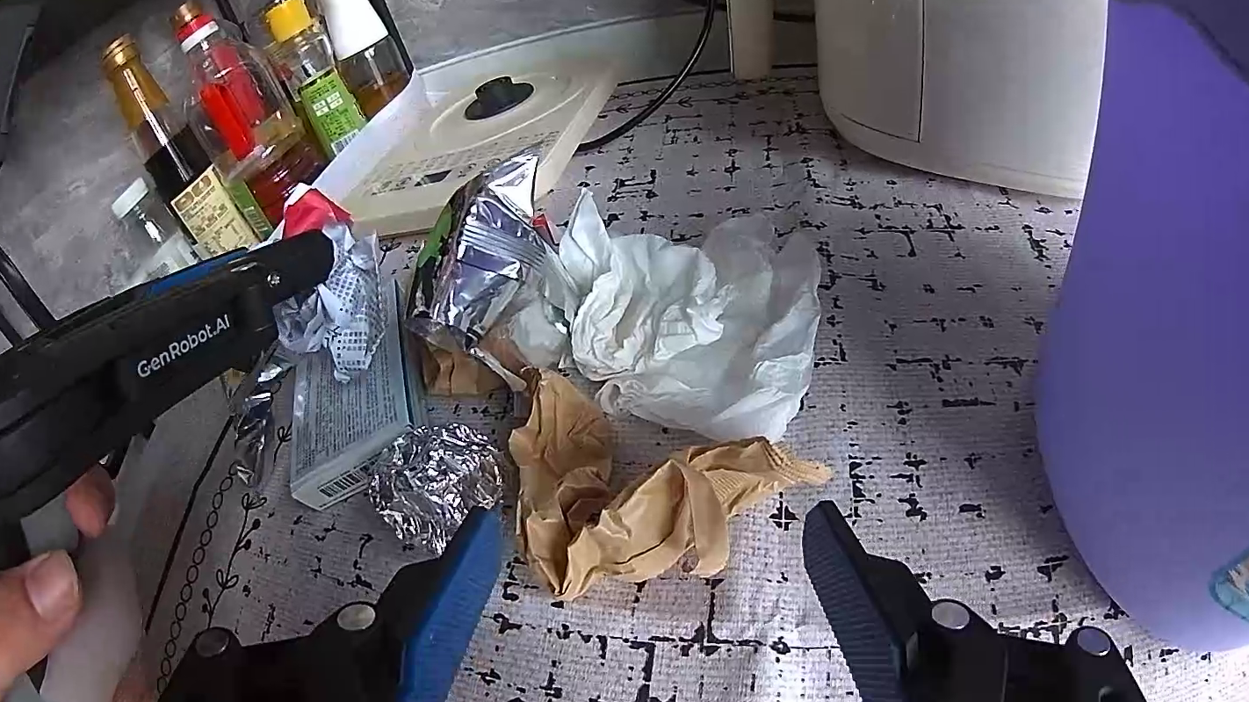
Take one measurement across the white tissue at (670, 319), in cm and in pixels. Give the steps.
Physical size ≈ 8.4 cm
Edge pixels: (577, 308), (815, 338)
Apparent size = √((815 − 577)² + (338 − 308)²) = 240 px
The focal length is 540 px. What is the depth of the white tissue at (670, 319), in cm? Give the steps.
Distance = focal length × physical size ÷ apparent size = 540 × 8.4 ÷ 240 = 18.9 cm
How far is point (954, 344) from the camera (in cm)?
18.5
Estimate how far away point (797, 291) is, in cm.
18.9
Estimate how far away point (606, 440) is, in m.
0.185
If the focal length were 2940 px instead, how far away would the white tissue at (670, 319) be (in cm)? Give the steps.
Distance = focal length × physical size ÷ apparent size = 2940 × 8.4 ÷ 240 = 102.9 cm
